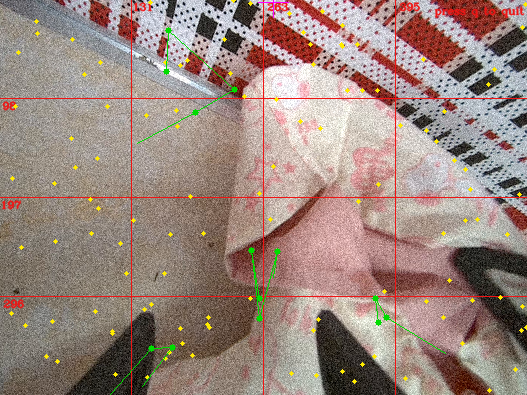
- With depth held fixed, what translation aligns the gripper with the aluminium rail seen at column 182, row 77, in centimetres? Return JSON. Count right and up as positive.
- {"right_cm": -6.2, "up_cm": 5.8}
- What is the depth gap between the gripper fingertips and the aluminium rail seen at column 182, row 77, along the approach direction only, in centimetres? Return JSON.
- {"answer_cm": 26.0}
